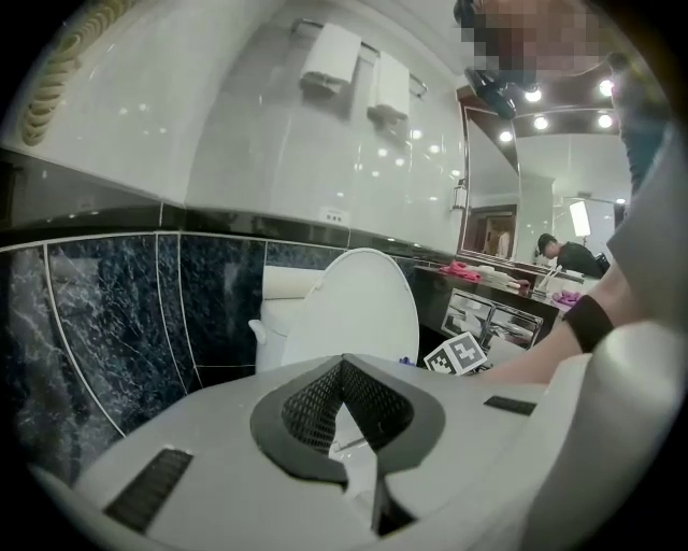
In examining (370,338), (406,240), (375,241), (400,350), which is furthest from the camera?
(406,240)

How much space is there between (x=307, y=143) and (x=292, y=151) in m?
0.050

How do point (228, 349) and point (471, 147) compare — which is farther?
point (471, 147)

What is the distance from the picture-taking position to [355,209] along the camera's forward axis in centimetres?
48.8

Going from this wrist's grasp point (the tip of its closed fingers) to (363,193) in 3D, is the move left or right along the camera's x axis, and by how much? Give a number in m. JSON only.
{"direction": "right", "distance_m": 0.064}

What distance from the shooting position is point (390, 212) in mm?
550

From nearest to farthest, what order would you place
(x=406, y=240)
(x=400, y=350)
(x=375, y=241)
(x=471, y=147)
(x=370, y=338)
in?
(x=370, y=338)
(x=400, y=350)
(x=375, y=241)
(x=406, y=240)
(x=471, y=147)

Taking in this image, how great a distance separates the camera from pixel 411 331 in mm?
387

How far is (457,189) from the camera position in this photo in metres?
0.656

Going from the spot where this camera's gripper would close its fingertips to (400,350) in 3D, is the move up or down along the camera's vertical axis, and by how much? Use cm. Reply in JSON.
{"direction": "down", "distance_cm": 14.8}

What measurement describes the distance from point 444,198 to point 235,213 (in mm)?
853

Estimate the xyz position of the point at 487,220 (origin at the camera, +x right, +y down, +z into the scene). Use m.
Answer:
(0.851, -0.309, 0.737)

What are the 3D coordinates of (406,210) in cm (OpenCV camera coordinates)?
(25.3, -24.2, 58.2)

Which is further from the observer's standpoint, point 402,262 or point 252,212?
point 402,262

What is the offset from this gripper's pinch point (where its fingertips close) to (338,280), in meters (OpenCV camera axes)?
(-0.014, -0.040, 0.186)

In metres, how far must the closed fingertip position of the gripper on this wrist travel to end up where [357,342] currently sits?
0.248

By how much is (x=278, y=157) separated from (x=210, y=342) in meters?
0.552

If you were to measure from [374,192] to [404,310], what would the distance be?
385 millimetres

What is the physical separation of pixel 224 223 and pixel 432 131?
0.930 metres

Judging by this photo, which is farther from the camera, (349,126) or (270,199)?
(349,126)

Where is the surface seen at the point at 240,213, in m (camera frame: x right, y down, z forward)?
(-0.250, -0.147, 0.353)

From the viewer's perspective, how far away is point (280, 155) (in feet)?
1.175

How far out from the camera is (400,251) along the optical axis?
0.605 m

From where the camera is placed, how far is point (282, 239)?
41.4cm

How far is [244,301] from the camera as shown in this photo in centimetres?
40.4

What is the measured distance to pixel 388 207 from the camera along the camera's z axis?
1.775ft

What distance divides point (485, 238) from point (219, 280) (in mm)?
1228
